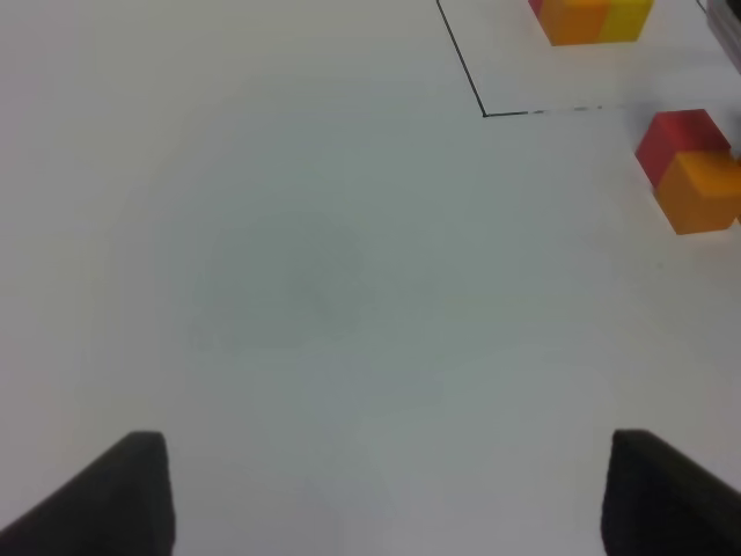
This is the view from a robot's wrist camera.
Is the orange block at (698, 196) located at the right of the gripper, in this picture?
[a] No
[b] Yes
b
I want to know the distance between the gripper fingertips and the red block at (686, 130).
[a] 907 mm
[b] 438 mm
b
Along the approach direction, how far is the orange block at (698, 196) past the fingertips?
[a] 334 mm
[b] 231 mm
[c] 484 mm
a
